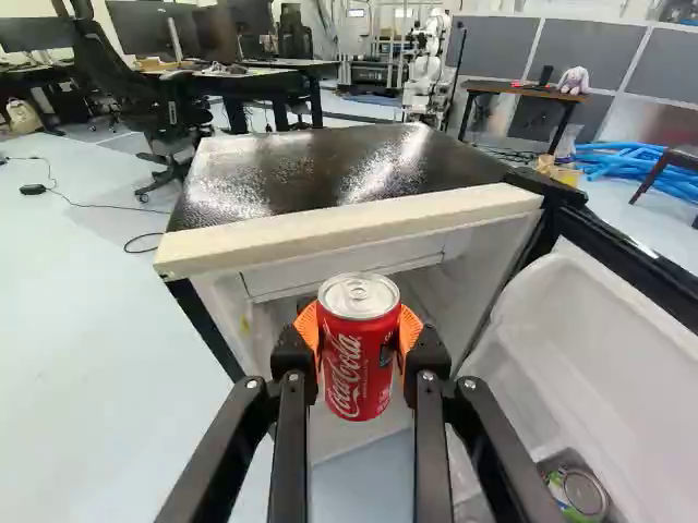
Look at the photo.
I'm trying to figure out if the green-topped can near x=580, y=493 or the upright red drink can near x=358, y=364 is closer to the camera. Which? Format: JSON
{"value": "upright red drink can"}

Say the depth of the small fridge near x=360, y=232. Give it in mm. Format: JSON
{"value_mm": 272}

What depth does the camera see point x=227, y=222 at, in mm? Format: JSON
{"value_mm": 276}

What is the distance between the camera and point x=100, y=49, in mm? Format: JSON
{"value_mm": 1330}

